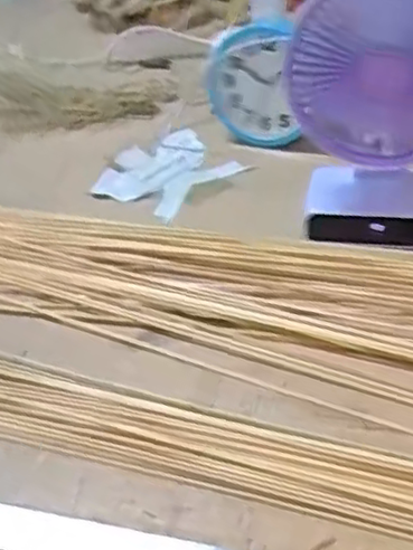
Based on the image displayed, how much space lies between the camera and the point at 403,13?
538mm

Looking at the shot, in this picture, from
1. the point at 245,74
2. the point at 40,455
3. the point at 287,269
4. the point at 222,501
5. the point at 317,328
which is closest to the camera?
the point at 222,501

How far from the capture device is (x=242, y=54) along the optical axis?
747 mm

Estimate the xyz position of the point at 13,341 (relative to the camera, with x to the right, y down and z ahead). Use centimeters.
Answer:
(-14.1, 4.9, 54.8)

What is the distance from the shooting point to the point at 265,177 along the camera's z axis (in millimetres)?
740

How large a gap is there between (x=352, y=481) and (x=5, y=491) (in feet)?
0.714

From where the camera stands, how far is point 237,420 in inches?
19.06

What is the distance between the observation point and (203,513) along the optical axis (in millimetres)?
432

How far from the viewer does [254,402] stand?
19.66 inches

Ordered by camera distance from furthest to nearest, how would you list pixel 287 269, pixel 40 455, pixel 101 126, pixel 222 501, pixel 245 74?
pixel 101 126, pixel 245 74, pixel 287 269, pixel 40 455, pixel 222 501

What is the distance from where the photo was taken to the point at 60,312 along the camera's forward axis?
57.9 centimetres

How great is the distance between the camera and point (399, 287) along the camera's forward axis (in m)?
0.574

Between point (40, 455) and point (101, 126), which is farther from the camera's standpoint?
point (101, 126)

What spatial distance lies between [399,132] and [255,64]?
219 mm

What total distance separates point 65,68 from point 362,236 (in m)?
0.468

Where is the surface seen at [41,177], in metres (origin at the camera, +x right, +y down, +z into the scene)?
(-0.175, -0.104, 0.803)

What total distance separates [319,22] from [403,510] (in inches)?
13.57

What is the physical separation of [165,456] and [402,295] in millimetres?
227

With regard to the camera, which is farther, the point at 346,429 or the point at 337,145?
the point at 337,145

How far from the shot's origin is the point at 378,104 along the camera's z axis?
22.75 inches

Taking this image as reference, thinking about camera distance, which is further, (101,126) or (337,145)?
(101,126)

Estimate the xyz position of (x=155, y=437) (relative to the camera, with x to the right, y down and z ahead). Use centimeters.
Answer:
(-3.3, 10.6, 47.7)

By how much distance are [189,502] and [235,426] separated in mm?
63
